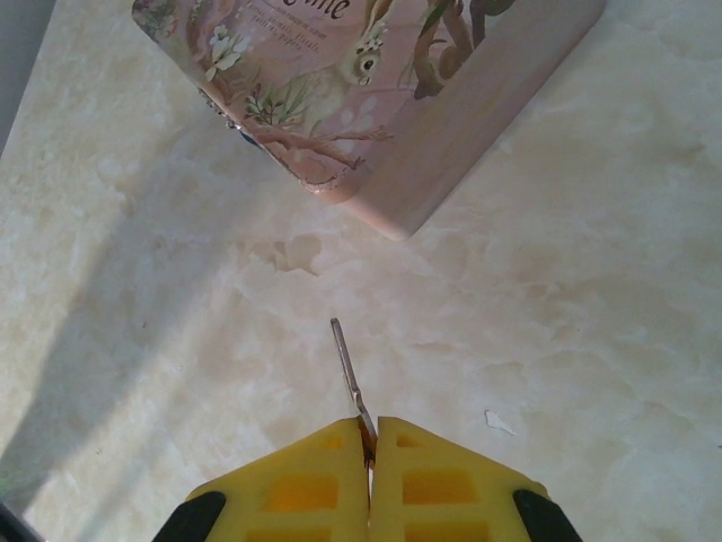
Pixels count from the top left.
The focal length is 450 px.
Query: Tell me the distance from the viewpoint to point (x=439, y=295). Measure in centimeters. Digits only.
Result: 24.5
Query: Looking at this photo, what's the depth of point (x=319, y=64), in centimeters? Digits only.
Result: 20.7
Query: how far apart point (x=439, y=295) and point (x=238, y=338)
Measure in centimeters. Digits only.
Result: 14.6
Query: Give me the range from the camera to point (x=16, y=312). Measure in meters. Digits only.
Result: 0.462
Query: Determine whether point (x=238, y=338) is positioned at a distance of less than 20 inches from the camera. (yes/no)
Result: yes
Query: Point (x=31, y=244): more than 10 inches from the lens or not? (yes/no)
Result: yes
